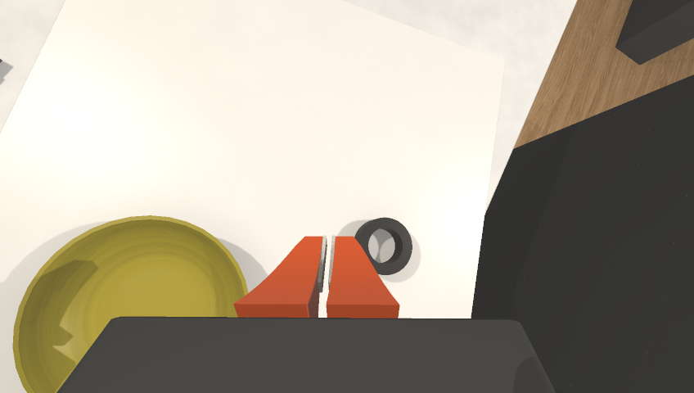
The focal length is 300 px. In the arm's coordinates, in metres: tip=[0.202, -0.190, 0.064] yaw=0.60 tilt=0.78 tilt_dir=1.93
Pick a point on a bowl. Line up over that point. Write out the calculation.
Bowl: at (119, 286)
Going straight down, the gripper lands at: (304, 242)
Gap right in the picture: about -0.142 m
Gap up in the picture: about -0.034 m
Picture right, in the arm's axes = (cos(yaw), sin(yaw)) = (cos(0.60), sin(0.60)) = (0.825, 0.565)
Picture up, in the arm's axes = (-sin(yaw), cos(yaw)) = (-0.565, 0.825)
Move = gap right * picture right + gap up * picture up = -0.142 * (0.825, 0.565) + (-0.034) * (-0.565, 0.825) = (-0.098, -0.108) m
New position = tip + move = (0.202, -0.190) + (-0.098, -0.108) = (0.104, -0.298) m
Length of the move = sqrt((-0.098)^2 + (-0.108)^2) = 0.146 m
Lined up before moving (within 0.02 m)? 0.146 >= 0.02, so no
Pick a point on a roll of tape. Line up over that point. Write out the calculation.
Roll of tape: at (399, 242)
Going straight down, the gripper lands at: (304, 242)
Gap right in the picture: about 0.087 m
Gap up in the picture: about -0.001 m
Picture right, in the arm's axes = (cos(yaw), sin(yaw)) = (cos(0.60), sin(0.60)) = (0.825, 0.565)
Picture up, in the arm's axes = (-sin(yaw), cos(yaw)) = (-0.565, 0.825)
Move = gap right * picture right + gap up * picture up = 0.087 * (0.825, 0.565) + (-0.001) * (-0.565, 0.825) = (0.072, 0.048) m
New position = tip + move = (0.202, -0.190) + (0.072, 0.048) = (0.274, -0.142) m
Length of the move = sqrt(0.072^2 + 0.048^2) = 0.087 m
Lined up before moving (within 0.02 m)? 0.087 >= 0.02, so no
